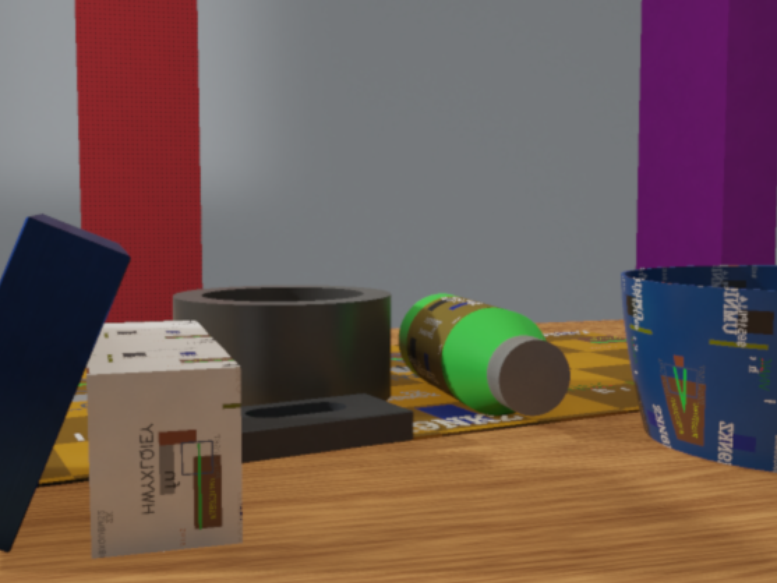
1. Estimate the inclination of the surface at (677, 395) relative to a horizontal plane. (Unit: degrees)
79
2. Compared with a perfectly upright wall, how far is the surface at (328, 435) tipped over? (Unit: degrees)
0
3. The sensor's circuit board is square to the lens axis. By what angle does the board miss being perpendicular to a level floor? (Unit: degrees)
5
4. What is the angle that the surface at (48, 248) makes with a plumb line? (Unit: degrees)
0
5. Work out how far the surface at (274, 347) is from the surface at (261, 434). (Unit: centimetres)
7
